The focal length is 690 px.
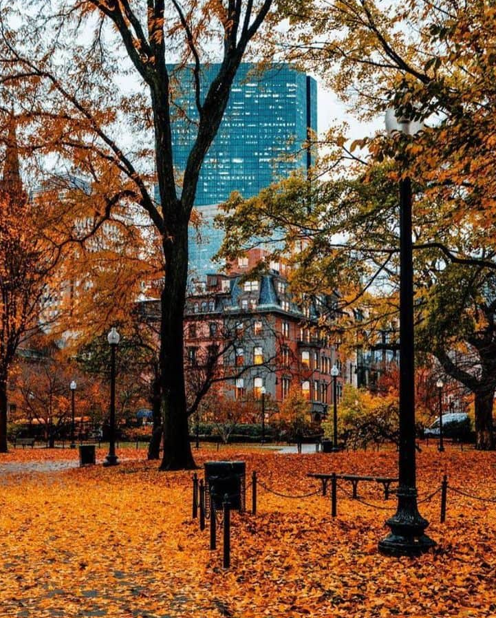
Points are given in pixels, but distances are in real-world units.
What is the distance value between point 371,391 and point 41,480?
38561 mm

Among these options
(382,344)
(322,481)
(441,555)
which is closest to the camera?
(441,555)

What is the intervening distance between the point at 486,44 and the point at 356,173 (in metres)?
13.9

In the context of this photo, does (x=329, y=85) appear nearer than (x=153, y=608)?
No

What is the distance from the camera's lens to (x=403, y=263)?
9814mm

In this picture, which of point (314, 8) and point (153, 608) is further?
point (314, 8)

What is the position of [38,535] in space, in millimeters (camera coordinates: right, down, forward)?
(-3647, 3956, 12122)

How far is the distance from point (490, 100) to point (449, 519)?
7.40 meters

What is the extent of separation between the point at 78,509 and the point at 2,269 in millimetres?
24470

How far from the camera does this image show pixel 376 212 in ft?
68.6

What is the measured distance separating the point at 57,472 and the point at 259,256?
49.5 meters

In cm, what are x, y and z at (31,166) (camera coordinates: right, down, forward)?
(-758, -502, 2476)

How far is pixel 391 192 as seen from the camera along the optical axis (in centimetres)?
2016

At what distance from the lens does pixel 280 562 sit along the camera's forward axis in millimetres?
9353

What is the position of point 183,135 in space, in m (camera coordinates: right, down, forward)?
(-2.54, -6.86, 27.61)

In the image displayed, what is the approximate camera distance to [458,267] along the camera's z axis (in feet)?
77.2

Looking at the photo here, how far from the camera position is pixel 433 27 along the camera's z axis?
749 cm

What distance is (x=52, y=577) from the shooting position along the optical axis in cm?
888

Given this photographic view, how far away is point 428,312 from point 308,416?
28960mm

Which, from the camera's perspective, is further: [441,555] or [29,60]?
[29,60]

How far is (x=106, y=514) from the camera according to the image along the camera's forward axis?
48.1 ft

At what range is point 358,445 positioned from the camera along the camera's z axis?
1339 inches

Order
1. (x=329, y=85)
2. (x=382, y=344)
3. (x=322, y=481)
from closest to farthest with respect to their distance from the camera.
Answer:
(x=322, y=481)
(x=329, y=85)
(x=382, y=344)
